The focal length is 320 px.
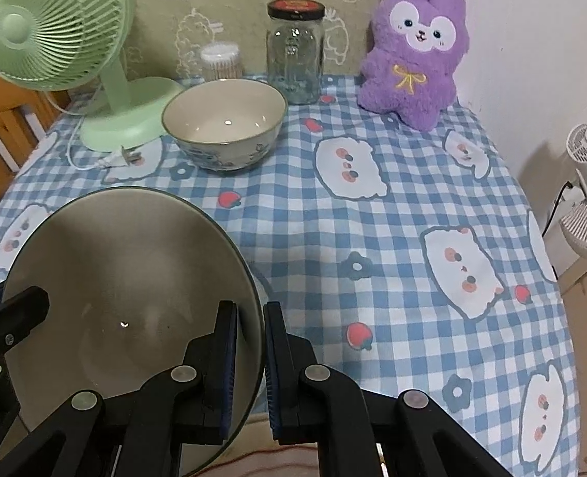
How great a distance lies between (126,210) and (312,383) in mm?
108

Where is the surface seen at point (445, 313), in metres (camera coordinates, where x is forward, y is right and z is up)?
(0.252, 0.135, -0.065)

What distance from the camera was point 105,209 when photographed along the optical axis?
0.126 metres

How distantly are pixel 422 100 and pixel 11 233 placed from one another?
1.767 ft

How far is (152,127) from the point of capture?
360 mm

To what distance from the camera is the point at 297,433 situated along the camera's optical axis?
66 mm

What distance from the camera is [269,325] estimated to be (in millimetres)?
103

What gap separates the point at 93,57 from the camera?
23.3cm

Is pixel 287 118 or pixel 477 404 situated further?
pixel 287 118

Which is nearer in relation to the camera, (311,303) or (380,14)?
(311,303)

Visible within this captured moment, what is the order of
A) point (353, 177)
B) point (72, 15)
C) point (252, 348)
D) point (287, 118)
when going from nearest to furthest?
point (252, 348)
point (72, 15)
point (353, 177)
point (287, 118)

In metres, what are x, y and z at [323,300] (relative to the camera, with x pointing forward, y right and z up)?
(0.255, 0.025, -0.050)

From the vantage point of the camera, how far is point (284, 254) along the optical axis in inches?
10.91

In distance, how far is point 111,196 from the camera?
0.123m

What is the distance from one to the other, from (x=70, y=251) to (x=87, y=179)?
0.247m

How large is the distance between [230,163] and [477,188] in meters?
0.290

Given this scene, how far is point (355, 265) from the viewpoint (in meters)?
0.275

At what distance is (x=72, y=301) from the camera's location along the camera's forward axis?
5.16 inches

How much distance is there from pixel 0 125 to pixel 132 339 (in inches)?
26.49

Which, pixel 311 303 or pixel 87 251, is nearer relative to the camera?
pixel 87 251

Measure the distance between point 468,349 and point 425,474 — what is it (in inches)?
9.08

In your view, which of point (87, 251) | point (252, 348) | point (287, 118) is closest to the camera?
point (252, 348)

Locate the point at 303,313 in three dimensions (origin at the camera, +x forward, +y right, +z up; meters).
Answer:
(0.248, 0.009, -0.059)
